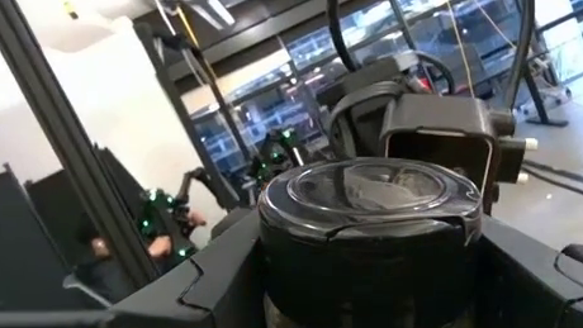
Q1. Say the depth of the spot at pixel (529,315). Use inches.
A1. It's 2.8in away.

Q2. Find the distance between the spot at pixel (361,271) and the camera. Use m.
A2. Maybe 0.070m.

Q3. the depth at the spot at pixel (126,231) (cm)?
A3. 57.8cm.

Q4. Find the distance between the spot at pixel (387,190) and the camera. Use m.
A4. It's about 0.085m away.

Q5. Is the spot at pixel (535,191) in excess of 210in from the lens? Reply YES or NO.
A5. NO.

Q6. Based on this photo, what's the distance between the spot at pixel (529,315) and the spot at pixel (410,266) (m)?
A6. 0.024m

